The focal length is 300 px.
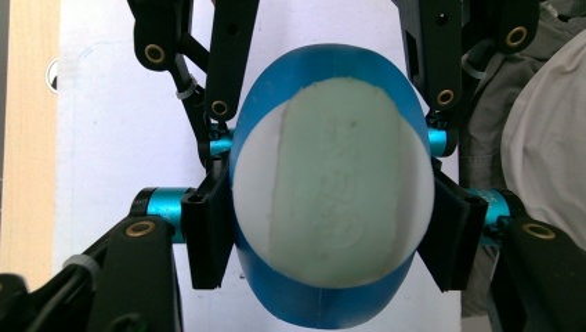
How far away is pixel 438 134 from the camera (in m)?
0.114

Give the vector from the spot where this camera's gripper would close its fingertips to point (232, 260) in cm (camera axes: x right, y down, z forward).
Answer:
(-8.3, 10.8, 25.2)

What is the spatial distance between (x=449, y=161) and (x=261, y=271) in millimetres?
340

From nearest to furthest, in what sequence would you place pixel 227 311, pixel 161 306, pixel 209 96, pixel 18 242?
pixel 161 306 → pixel 209 96 → pixel 227 311 → pixel 18 242

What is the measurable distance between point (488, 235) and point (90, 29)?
480mm

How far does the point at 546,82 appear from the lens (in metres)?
0.369

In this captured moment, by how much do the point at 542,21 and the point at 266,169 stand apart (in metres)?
0.516

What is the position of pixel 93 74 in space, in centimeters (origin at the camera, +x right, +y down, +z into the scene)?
(-25.7, -11.8, 38.2)

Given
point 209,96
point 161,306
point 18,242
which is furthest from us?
point 18,242

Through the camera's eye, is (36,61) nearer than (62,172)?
No

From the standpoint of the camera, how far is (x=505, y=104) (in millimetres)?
394

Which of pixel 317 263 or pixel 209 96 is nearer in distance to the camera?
pixel 317 263

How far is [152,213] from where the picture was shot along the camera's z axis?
0.074m

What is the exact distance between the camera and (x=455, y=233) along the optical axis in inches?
2.84

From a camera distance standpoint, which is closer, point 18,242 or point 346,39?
point 346,39

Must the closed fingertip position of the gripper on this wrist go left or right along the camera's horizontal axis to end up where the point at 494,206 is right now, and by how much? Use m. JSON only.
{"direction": "right", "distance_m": 0.040}

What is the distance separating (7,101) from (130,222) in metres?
0.505

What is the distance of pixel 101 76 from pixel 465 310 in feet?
1.900

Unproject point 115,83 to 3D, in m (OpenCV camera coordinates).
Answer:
(-0.227, -0.105, 0.380)

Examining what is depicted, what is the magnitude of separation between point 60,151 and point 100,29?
0.165m

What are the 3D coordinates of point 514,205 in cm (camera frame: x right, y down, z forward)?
(5.4, 1.0, 7.3)

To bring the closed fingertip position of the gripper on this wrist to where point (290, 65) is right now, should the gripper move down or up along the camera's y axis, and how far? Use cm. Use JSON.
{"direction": "up", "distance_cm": 3.2}

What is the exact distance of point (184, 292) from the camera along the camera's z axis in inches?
14.37

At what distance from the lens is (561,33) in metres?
0.395

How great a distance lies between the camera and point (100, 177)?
377 millimetres

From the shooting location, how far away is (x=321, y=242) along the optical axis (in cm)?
6.0

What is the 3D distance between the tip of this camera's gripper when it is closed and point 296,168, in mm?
57
